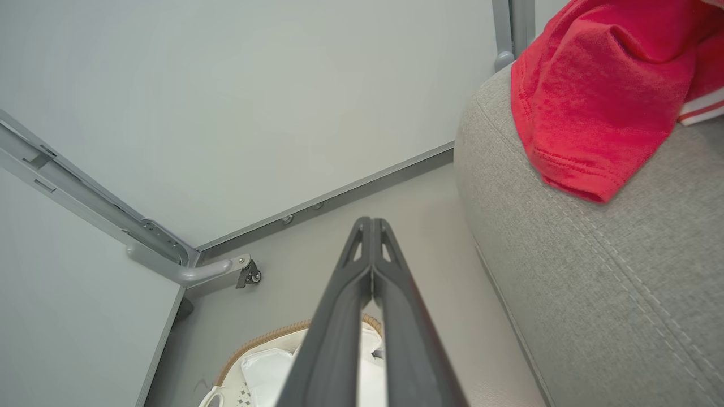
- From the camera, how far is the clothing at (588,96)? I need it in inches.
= 7.4
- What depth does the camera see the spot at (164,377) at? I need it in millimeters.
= 664
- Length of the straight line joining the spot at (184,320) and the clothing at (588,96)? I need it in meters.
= 0.968
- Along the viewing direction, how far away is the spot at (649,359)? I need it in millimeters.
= 137
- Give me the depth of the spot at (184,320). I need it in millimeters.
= 770
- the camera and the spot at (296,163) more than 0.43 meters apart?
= yes
